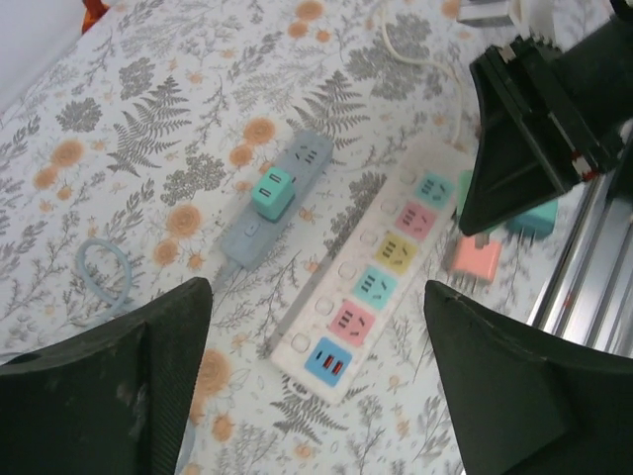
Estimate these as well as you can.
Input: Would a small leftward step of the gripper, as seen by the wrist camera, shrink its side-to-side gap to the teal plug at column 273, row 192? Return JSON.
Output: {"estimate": "yes"}
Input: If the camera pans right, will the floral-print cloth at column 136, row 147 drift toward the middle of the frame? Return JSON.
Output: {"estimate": "no"}
